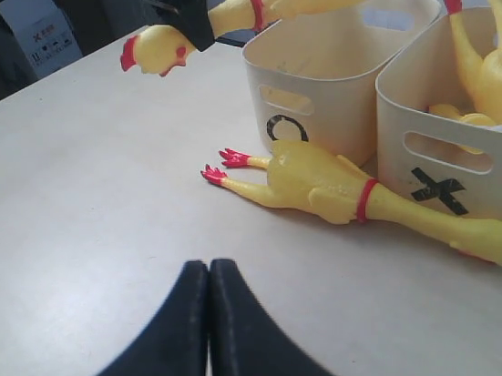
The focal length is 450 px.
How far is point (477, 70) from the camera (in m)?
0.516
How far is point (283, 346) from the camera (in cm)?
7.6
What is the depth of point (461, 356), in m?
0.373
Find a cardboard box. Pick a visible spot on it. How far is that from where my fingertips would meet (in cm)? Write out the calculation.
Where the fingertips would meet: pixel (207, 291), depth ≈ 12.0 cm
Cardboard box: pixel (38, 22), depth ≈ 167.4 cm
Ahead = object depth - fingertip depth = 167.4 - 12.0 = 155.4 cm
Right of the fingertips ≈ -63.0 cm
Down from the fingertips ≈ -58.6 cm
Distance = √(ahead² + right² + down²) = √(155.4² + (-63.0)² + (-58.6)²) = 177.6 cm
